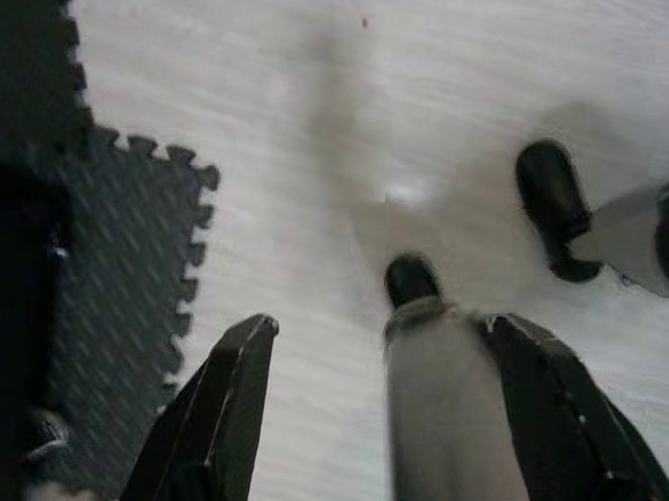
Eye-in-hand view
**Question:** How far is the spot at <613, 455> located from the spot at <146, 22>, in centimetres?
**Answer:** roughly 65.8 cm

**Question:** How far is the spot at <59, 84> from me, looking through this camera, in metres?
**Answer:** Maybe 0.591 m.

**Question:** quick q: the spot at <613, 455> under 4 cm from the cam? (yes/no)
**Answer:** No.

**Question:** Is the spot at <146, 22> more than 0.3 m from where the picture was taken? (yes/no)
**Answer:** Yes.

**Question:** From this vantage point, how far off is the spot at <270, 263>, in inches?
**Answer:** It's roughly 24.7 in from the lens.

